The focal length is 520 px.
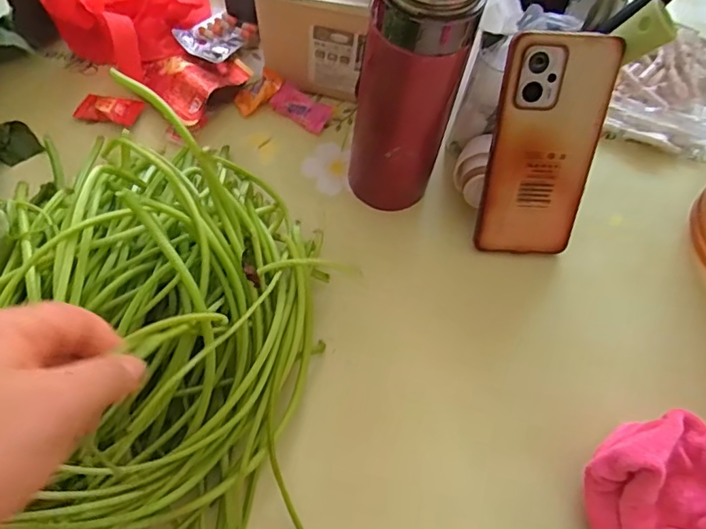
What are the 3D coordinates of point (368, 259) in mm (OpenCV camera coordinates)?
(12, -4, 420)

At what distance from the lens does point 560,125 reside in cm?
37.3

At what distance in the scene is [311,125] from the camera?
46.7cm

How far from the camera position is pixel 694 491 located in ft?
1.052

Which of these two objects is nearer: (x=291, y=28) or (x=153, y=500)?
(x=153, y=500)

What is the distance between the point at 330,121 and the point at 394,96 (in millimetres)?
138

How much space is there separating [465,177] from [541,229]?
0.072 meters

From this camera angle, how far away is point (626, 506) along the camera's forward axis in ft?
1.048

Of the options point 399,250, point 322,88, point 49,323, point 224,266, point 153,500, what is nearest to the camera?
point 49,323

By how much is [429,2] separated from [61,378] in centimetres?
25.1

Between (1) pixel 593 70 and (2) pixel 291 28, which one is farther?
(2) pixel 291 28

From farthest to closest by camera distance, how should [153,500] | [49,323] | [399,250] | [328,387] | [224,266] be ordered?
[399,250], [328,387], [224,266], [153,500], [49,323]

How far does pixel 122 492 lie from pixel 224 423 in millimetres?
64

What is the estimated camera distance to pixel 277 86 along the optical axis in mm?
465

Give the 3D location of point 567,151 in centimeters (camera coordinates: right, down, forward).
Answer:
(15.7, -8.3, 38.4)

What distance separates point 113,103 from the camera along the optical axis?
0.455 m

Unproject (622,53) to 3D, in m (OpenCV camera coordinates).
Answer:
(0.179, -0.141, 0.349)

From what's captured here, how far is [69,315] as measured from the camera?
9.13 inches

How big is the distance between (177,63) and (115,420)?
314 mm

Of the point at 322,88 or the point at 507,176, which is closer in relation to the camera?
the point at 507,176

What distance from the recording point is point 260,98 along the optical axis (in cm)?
46.9

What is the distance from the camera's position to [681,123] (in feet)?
1.632

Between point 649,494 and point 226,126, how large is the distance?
0.416 meters
